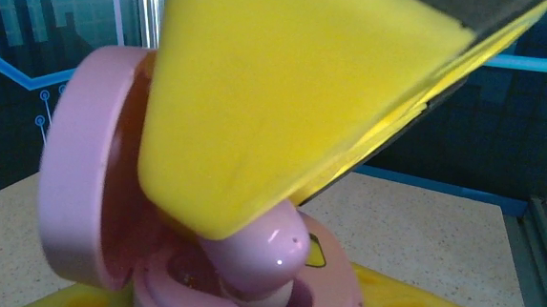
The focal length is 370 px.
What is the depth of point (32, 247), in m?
0.460
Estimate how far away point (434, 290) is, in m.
0.407
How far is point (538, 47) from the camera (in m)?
0.515
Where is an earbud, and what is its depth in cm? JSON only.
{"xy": [265, 253], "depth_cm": 4.9}
